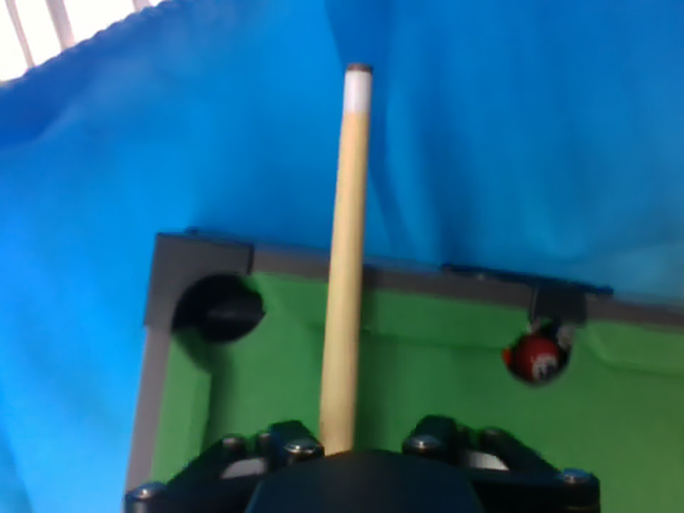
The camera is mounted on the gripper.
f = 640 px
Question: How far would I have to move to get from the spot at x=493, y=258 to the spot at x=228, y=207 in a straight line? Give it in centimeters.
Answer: 14.4cm.

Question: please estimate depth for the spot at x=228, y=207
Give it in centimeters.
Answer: 33.2cm.

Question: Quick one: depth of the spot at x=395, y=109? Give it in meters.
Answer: 0.335m.

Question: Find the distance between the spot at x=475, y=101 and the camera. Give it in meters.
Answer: 0.339m.

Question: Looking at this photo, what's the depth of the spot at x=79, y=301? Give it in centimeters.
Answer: 33.0cm.

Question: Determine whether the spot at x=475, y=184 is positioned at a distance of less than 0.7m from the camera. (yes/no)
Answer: Yes.

